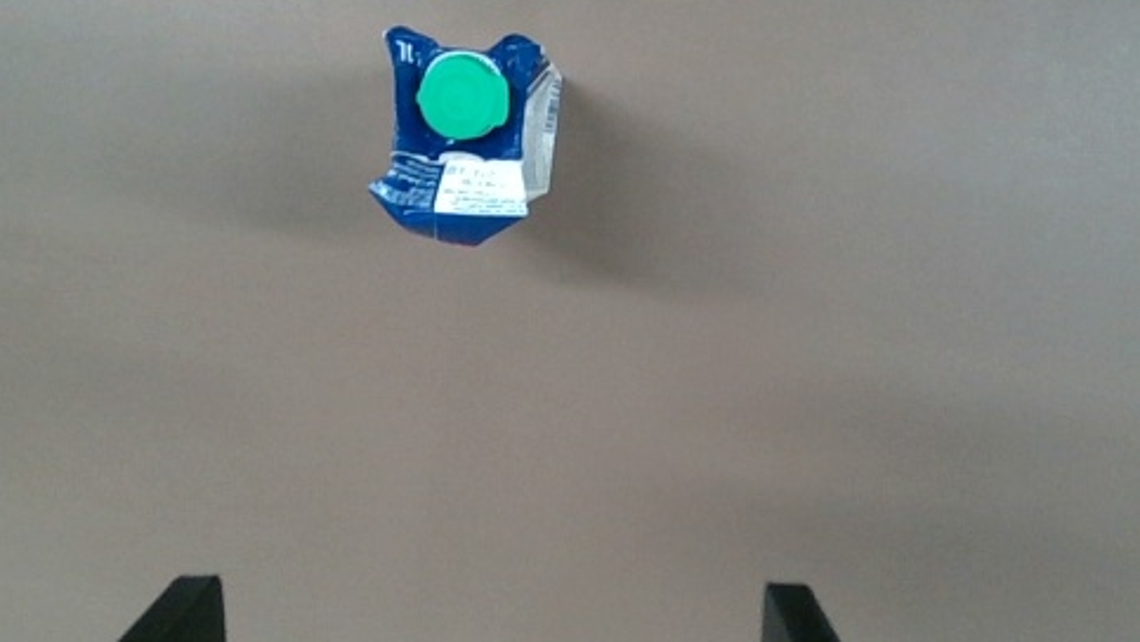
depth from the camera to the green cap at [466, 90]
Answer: 33.9 centimetres
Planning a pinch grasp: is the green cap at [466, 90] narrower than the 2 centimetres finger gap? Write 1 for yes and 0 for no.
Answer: 0
